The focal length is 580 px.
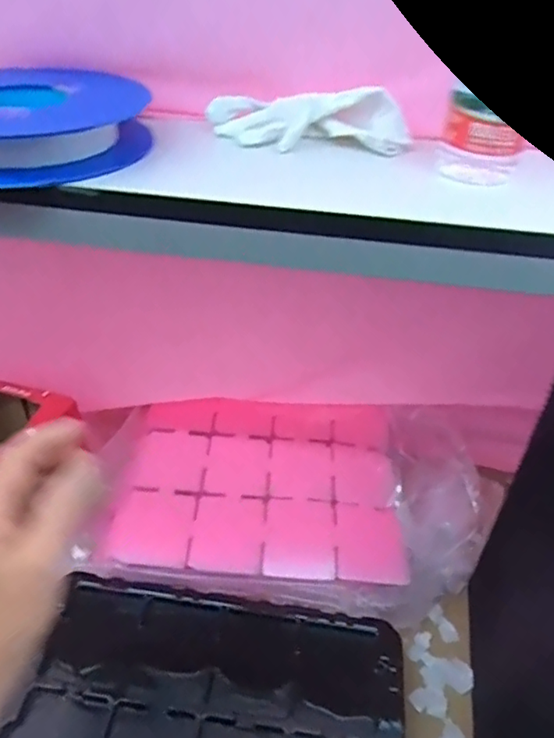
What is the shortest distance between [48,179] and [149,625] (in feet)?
1.465

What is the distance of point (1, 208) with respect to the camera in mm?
443

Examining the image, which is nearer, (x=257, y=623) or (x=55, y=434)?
(x=55, y=434)

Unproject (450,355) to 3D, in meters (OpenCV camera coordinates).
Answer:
(0.247, -0.019, 0.823)

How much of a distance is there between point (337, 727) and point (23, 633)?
356 millimetres

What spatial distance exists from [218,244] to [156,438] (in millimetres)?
382

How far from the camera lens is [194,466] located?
2.379ft

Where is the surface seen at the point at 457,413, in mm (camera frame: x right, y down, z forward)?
(248, 61, 796)

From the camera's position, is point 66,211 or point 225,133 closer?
point 66,211

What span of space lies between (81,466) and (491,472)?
60.0 cm

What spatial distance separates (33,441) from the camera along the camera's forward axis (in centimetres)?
33.6

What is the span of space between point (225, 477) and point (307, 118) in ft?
1.380

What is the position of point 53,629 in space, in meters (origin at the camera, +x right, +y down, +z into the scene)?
(-0.231, 0.270, 0.600)

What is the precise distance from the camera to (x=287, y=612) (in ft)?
1.997

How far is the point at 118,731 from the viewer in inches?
20.47

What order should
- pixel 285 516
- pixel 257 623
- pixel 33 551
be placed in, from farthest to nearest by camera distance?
1. pixel 285 516
2. pixel 257 623
3. pixel 33 551

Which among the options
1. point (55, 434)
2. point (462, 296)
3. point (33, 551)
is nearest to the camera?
point (33, 551)

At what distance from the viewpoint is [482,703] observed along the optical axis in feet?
1.923

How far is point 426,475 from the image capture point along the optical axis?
2.481 feet

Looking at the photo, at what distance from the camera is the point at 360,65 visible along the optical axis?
2.584 ft

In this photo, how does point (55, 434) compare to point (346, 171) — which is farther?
point (346, 171)

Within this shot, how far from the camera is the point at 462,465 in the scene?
767 millimetres

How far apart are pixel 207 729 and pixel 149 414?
384 millimetres
